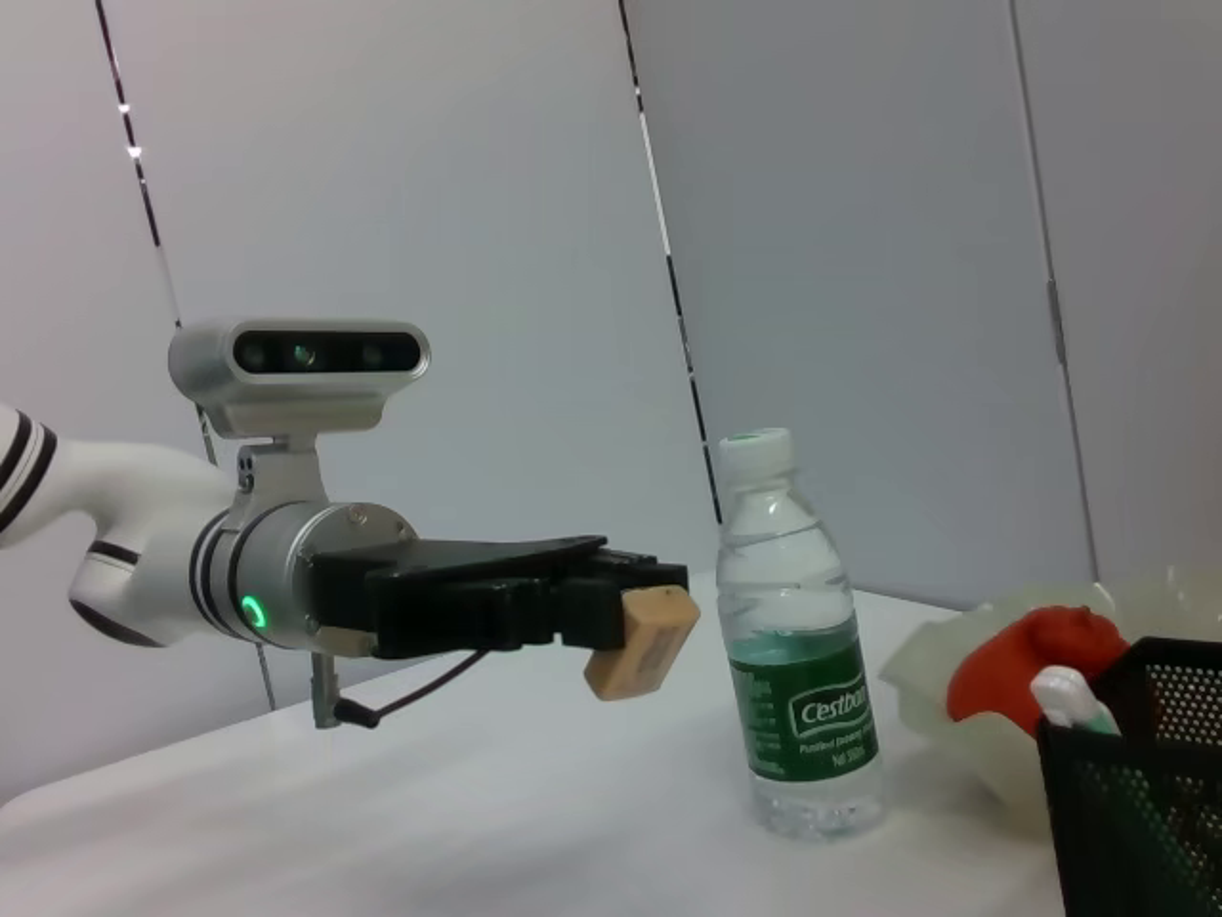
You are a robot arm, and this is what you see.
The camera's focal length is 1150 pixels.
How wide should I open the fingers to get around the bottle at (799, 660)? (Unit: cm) 6 cm
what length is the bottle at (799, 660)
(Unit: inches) 7 in
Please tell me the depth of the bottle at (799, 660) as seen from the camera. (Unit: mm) 495 mm
